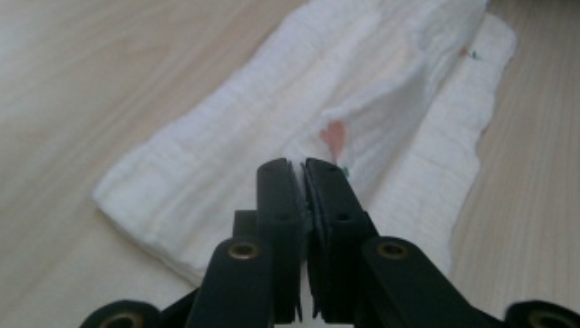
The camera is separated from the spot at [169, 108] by 18.2 cm.
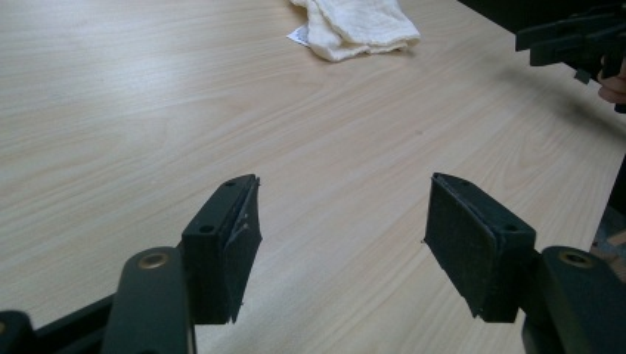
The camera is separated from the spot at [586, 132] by 36.2 cm.
